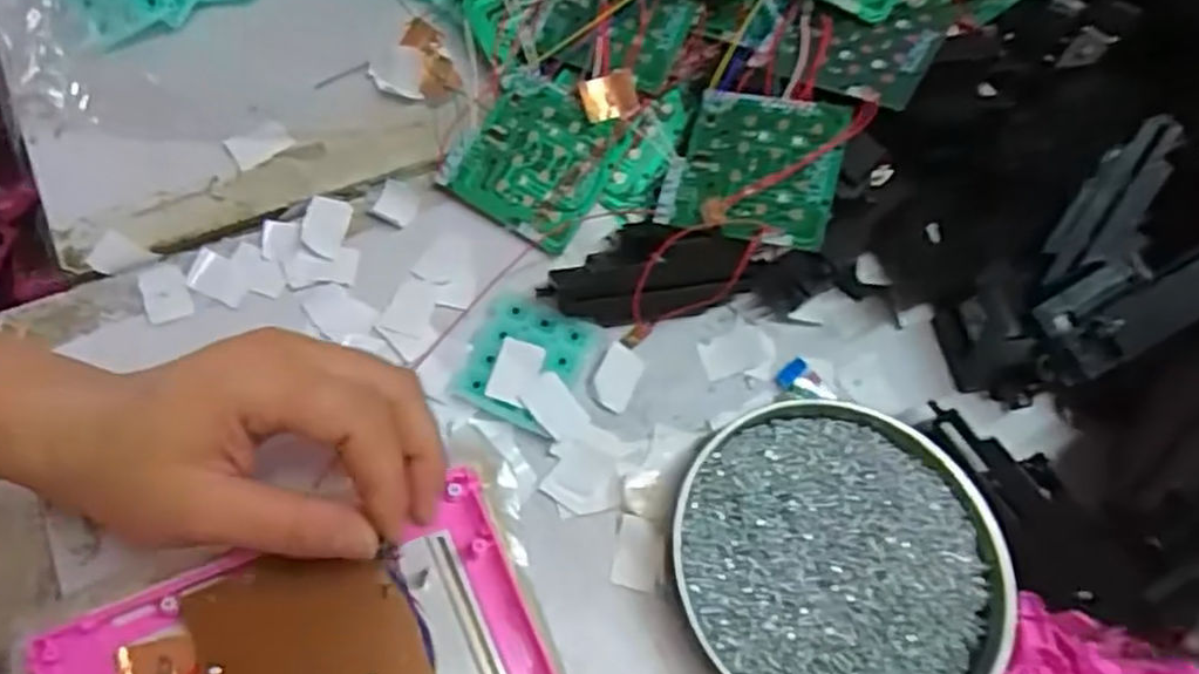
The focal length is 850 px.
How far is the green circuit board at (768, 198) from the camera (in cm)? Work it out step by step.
Opposite edges: (664, 178), (831, 212)
True size ≈ 7.8 cm
Size in the image = √((831 - 664)² + (212 - 178)²) = 170 px
Distance from the camera = focal length · true size / size in the image = 850 · 7.8 / 170 = 39.0 cm
